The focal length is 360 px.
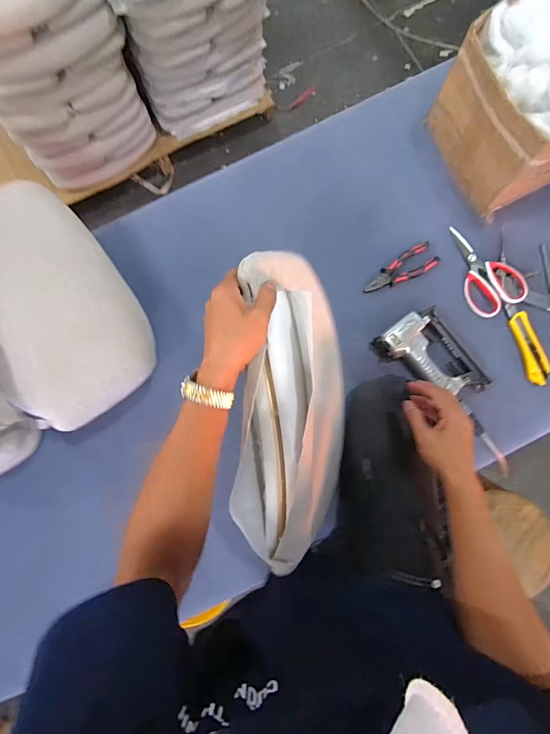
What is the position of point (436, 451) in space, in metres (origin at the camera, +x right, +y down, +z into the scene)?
(0.210, 0.110, 0.467)

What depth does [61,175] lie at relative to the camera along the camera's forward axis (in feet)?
4.503

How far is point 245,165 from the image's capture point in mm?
716

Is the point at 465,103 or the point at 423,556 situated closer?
the point at 423,556

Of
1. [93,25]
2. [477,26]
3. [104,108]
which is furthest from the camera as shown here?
[104,108]

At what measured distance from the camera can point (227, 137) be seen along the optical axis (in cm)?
157.4

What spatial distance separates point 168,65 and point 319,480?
1.387 meters

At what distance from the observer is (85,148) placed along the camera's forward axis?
1315 mm

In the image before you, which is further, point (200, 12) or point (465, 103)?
point (200, 12)

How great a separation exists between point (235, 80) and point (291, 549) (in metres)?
1.583

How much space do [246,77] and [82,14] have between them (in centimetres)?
58.2

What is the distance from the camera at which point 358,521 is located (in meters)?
0.584

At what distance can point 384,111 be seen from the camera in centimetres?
76.2

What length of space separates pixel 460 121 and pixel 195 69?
1019 millimetres

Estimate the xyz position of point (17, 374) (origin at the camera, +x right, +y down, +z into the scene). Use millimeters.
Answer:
(-421, 13, 588)

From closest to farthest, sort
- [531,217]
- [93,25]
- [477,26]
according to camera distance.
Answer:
1. [477,26]
2. [531,217]
3. [93,25]

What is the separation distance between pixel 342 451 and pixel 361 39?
195.8 centimetres

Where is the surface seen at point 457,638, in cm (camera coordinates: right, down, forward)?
(20.8, 30.9, 41.0)

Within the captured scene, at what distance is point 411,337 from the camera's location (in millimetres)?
676

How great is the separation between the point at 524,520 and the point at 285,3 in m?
2.355

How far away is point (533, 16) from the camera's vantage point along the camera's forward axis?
1.774ft

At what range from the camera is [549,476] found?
1.330m

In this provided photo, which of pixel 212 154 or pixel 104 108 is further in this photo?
pixel 212 154
